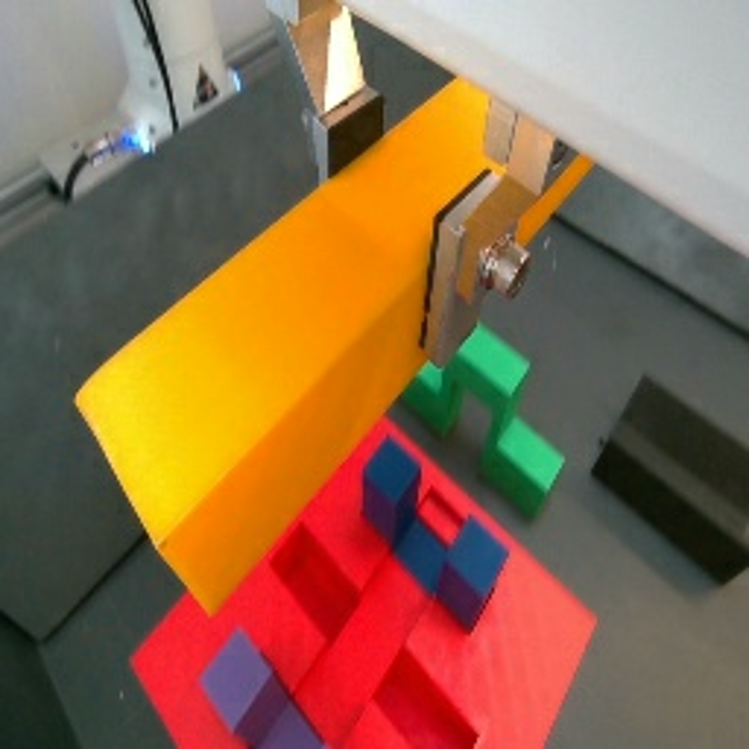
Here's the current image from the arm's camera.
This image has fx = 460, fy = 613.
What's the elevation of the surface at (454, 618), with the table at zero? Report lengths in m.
0.056 metres

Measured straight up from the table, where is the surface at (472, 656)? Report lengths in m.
0.054 metres

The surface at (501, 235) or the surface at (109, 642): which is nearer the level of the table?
the surface at (109, 642)

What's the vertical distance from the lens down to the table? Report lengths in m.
0.389 metres

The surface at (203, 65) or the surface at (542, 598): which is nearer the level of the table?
the surface at (542, 598)

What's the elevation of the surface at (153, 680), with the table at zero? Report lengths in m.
0.054 metres

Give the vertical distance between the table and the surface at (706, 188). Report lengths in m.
0.356 metres

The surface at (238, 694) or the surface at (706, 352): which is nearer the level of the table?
the surface at (706, 352)

